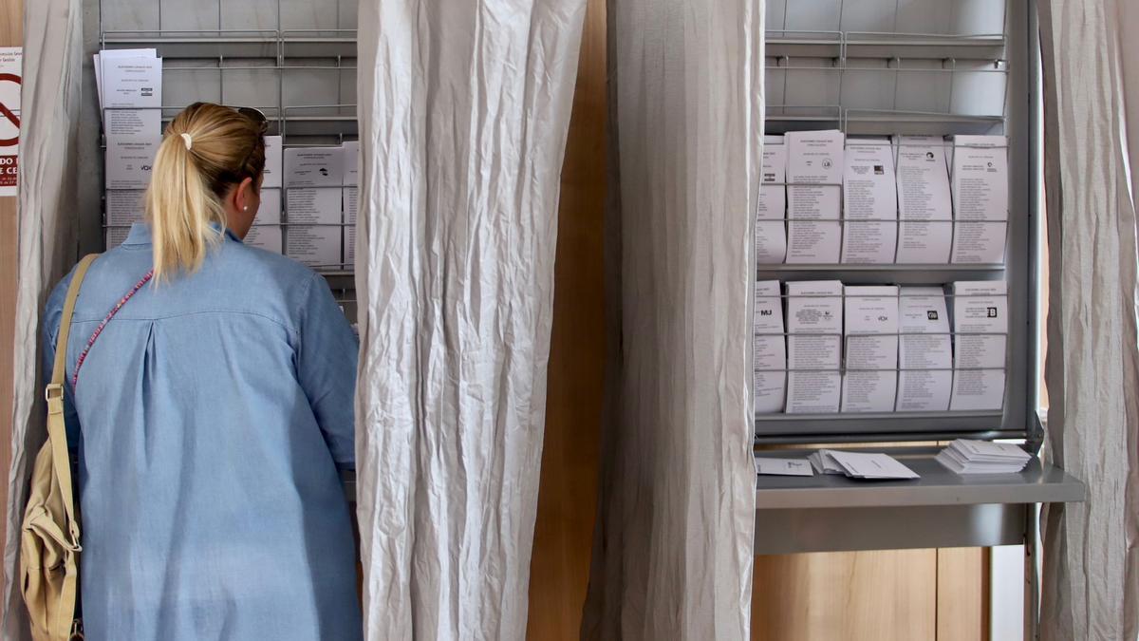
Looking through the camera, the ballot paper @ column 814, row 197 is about 242.0 cm away.
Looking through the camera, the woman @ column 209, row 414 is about 192.1 cm away.
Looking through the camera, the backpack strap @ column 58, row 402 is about 198.0 cm away.
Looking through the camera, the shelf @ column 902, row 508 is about 234.0 cm away.
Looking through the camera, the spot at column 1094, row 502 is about 223.6 cm away.
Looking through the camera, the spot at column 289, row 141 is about 244.2 cm away.
